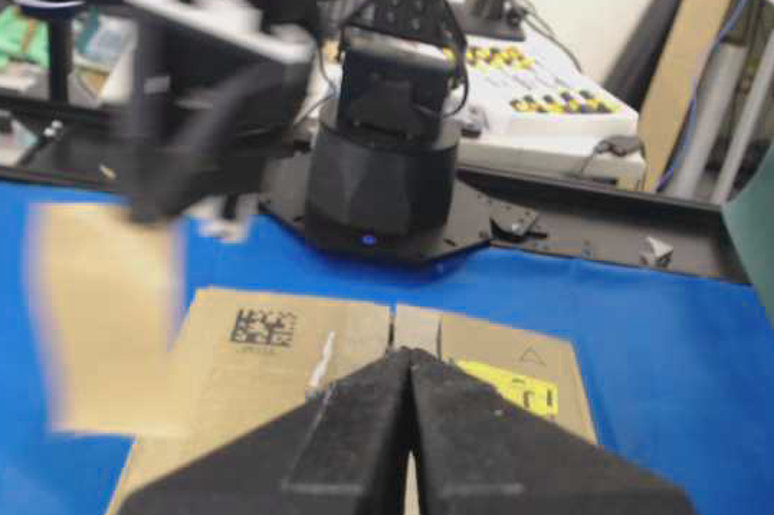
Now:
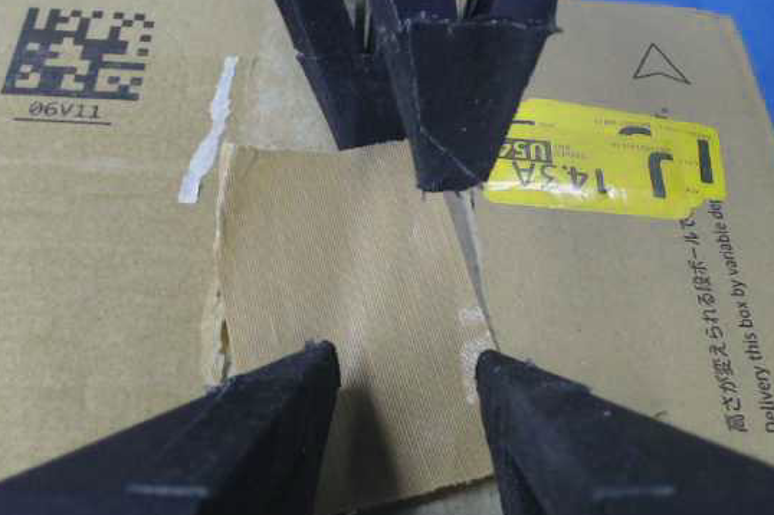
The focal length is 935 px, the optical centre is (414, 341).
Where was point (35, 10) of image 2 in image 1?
[242, 309]
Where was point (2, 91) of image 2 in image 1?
[230, 340]
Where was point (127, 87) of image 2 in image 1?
[285, 341]
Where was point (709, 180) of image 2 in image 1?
[551, 405]
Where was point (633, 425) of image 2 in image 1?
on the gripper
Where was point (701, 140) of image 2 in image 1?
[548, 389]
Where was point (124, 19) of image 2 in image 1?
[282, 315]
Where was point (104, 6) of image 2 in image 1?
[273, 309]
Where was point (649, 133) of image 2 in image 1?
[525, 382]
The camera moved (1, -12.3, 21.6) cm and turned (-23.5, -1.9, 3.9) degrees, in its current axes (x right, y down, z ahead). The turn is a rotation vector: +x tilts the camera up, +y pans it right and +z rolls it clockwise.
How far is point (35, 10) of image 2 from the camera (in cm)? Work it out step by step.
Match in image 1: (242, 309)
Lens distortion: small
With the camera's turn undone = (242, 309) rotated by (23.5, 1.9, -3.9) degrees = (242, -90)
Shift in x = 242 - 35 = 207 px
Pixels from centre = 242 - 414 = -172 px
Depth = (focal length × move right - pixels from centre × move ahead) / shift = (935 × 1 - (-172) × 21.6) / 207 = (935 - (-3715.2)) / 207 = 4650.2 / 207 = 22.5 cm
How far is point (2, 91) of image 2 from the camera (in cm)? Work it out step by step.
Match in image 1: (230, 340)
Lens distortion: small
With the camera's turn undone = (230, 340) rotated by (23.5, 1.9, -3.9) degrees = (234, -52)
Shift in x = 234 - 2 = 232 px
Pixels from centre = 234 - 414 = -180 px
Depth = (focal length × move right - pixels from centre × move ahead) / shift = (935 × 1 - (-180) × 21.6) / 232 = (935 - (-3888)) / 232 = 4823 / 232 = 20.8 cm
